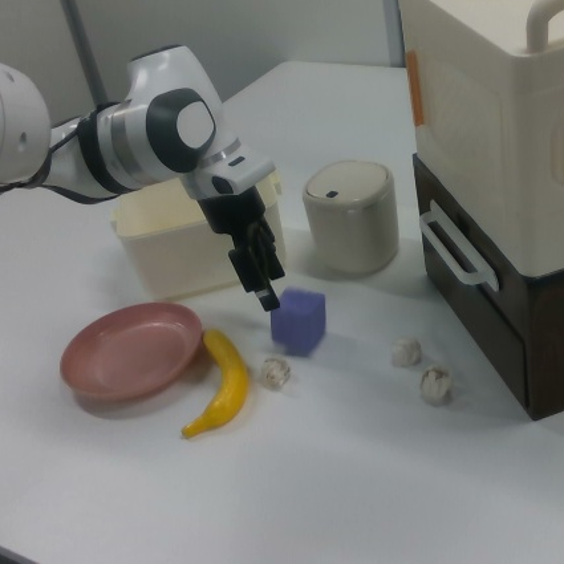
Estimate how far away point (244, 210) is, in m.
1.00
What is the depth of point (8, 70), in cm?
67.0
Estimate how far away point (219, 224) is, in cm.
100.8
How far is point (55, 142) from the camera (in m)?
0.87
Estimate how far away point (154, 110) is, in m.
0.86
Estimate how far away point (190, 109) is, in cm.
88.9
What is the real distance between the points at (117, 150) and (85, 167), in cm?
4.8
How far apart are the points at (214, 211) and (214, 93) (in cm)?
14.4
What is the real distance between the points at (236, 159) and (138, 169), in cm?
13.0
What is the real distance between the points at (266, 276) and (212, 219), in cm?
9.8
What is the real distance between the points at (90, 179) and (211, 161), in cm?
14.1
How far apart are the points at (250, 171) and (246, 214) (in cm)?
7.8
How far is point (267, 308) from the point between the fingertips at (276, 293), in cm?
5.5
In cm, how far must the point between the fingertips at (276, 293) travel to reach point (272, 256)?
5.5
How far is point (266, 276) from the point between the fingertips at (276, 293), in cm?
7.1
